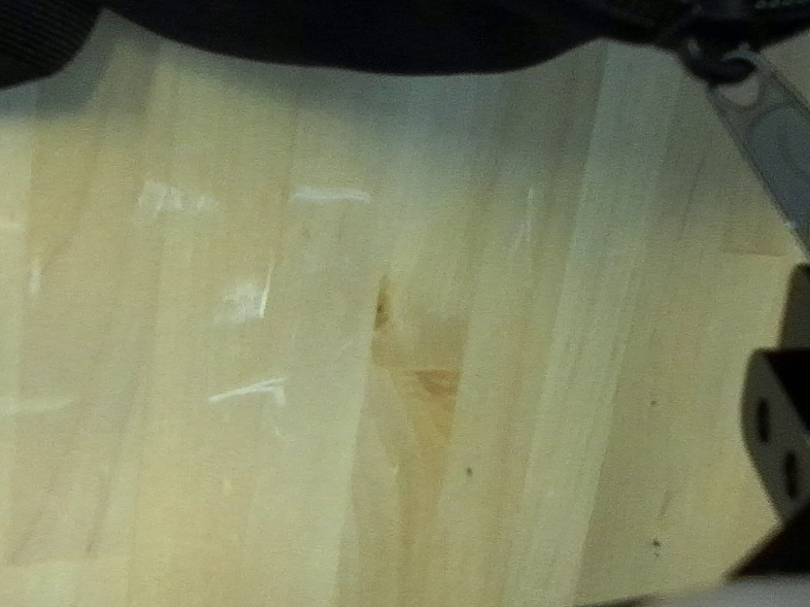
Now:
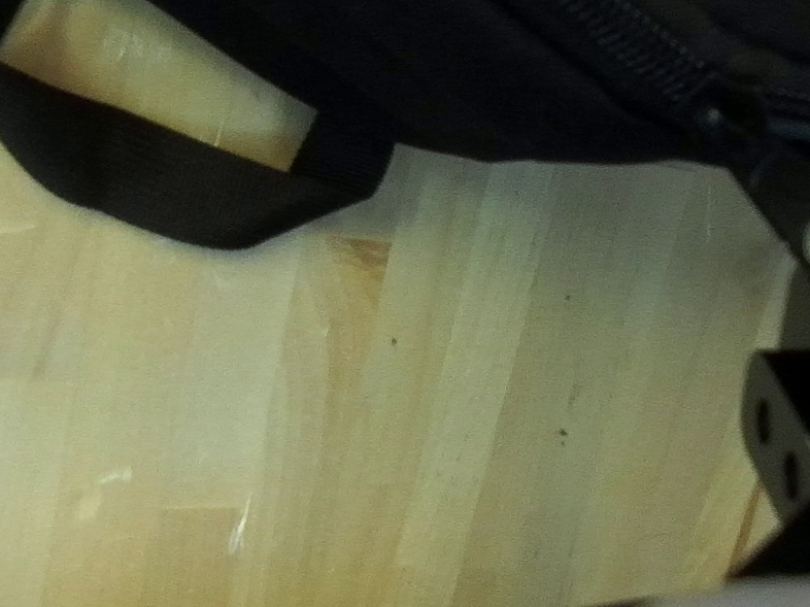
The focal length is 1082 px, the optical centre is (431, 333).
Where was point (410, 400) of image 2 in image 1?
[490, 530]
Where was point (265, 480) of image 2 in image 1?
out of view
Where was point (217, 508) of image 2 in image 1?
out of view
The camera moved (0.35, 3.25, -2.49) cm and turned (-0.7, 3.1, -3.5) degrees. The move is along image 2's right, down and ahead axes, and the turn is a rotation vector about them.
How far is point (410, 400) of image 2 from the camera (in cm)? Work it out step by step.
Same point in image 1: (490, 530)
Lens distortion: small
With the camera's turn undone = (490, 530) rotated by (0.7, -3.1, 3.5) degrees = (420, 518)
Disparity in y = 518 - 400 = 118 px
Pixels from centre = 518 - 333 = 185 px
Depth = (focal length * move down - pixels from centre * move ahead) / disparity = (1082 * 3.25 - 185 * (-2.49)) / 118 = (3516.5 - (-460.65)) / 118 = 3977.15 / 118 = 33.7 cm
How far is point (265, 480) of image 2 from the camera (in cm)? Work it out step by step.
Same point in image 1: out of view, so can't triangulate
Estimated depth ~ 32.2 cm
